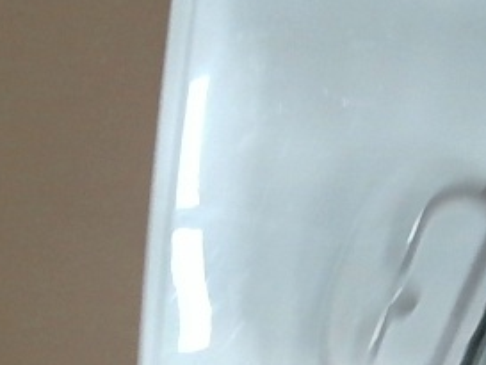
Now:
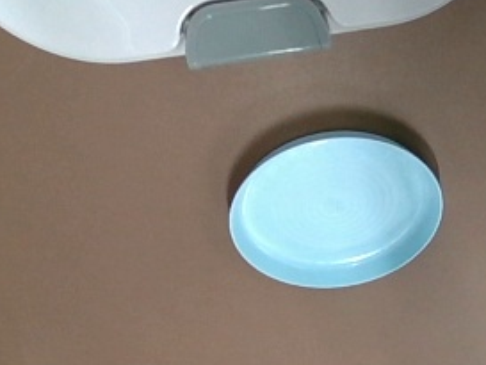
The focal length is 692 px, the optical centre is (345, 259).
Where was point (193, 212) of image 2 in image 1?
out of view
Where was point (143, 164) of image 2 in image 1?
out of view
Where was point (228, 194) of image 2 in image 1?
out of view
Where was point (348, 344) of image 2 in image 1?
out of view
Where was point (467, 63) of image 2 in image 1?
out of view
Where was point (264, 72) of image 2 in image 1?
out of view
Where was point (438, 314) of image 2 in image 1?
out of view
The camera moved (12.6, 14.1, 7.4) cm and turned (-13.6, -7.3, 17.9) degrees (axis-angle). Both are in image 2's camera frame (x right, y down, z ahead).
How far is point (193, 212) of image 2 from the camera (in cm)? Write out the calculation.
In image 1: out of view, so can't triangulate
Depth: about 60.8 cm
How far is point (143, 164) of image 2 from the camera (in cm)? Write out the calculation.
In image 1: out of view, so can't triangulate
Depth: about 56.0 cm
